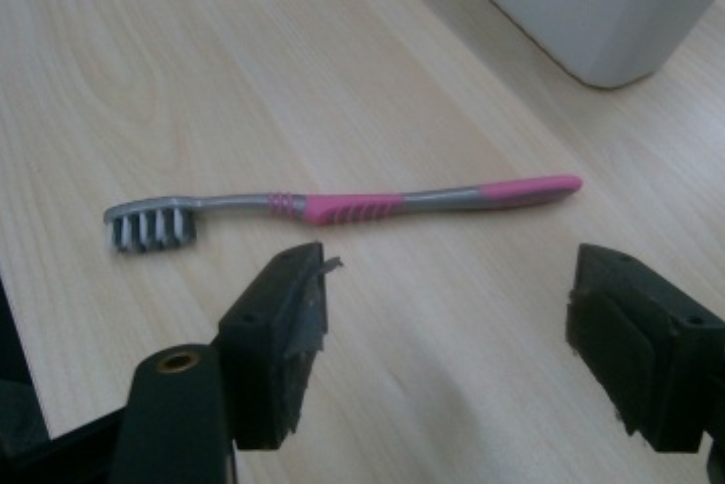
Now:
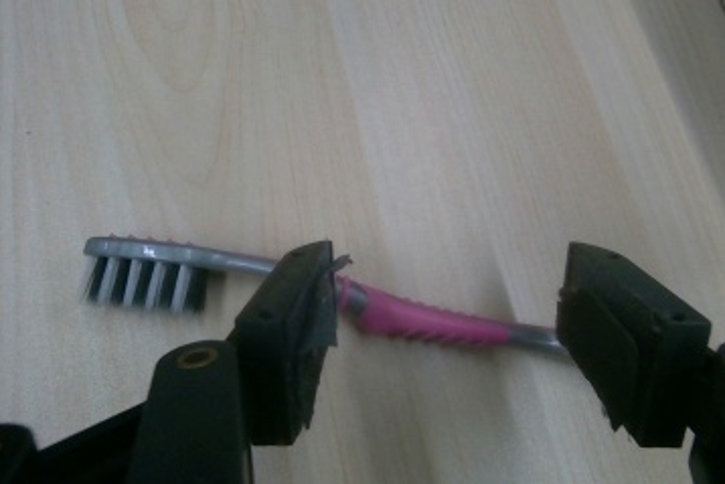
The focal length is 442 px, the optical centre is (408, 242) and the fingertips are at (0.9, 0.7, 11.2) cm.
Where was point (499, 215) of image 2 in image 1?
[381, 144]
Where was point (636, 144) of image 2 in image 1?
[459, 85]
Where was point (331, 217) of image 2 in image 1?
[268, 170]
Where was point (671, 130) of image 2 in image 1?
[479, 73]
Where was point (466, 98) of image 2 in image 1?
[339, 84]
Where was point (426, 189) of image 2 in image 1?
[327, 140]
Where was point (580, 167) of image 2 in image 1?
[427, 106]
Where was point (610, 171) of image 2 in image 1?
[447, 104]
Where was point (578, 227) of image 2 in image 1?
[436, 139]
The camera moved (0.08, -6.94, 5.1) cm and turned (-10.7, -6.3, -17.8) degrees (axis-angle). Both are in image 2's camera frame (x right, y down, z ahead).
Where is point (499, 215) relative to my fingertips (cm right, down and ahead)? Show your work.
Match in image 1: (381, 144)
Lens distortion: small
With the camera's turn undone = (381, 144) rotated by (10.7, 6.3, 17.8) degrees = (476, 57)
Disparity in y = 57 − 215 = -158 px
Pixels from centre = 57 − 242 = -185 px
Depth = (focal length × move down − pixels from centre × move ahead) ÷ disparity = (442 × (-6.94) − (-185) × 5.1) ÷ (-158) = (-3067.48 − (-943.5)) ÷ (-158) = -2123.98 ÷ (-158) = 13.4 cm
Right of the camera = (x − centre x) × depth ÷ focal length = (499 − 408) × 13.4 ÷ 442 = 2.8 cm
Down from the camera = (y − centre y) × depth ÷ focal length = (215 − 242) × 13.4 ÷ 442 = -0.8 cm
Offset = (right, down, depth) − fingertips = (2.8, -0.8, 13.4) − (0.9, 0.7, 11.2) = (1.9, -1.5, 2.2) cm
Is that point where the fingertips would close? no
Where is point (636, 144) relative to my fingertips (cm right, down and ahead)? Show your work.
Match in image 1: (459, 85)
Lens distortion: small
With the camera's turn undone = (459, 85) rotated by (10.7, 6.3, 17.8) degrees = (580, 15)
Disparity in y = 15 − 144 = -129 px
Pixels from centre = 15 − 242 = -227 px
Depth = (focal length × move down − pixels from centre × move ahead) ÷ disparity = (442 × (-6.94) − (-227) × 5.1) ÷ (-129) = (-3067.48 − (-1157.7)) ÷ (-129) = -1909.78 ÷ (-129) = 14.8 cm
Right of the camera = (x − centre x) × depth ÷ focal length = (636 − 408) × 14.8 ÷ 442 = 7.6 cm
Down from the camera = (y − centre y) × depth ÷ focal length = (144 − 242) × 14.8 ÷ 442 = -3.3 cm
Offset = (right, down, depth) − fingertips = (7.6, -3.3, 14.8) − (0.9, 0.7, 11.2) = (6.7, -4.0, 3.6) cm
Is that point where the fingertips would close? no
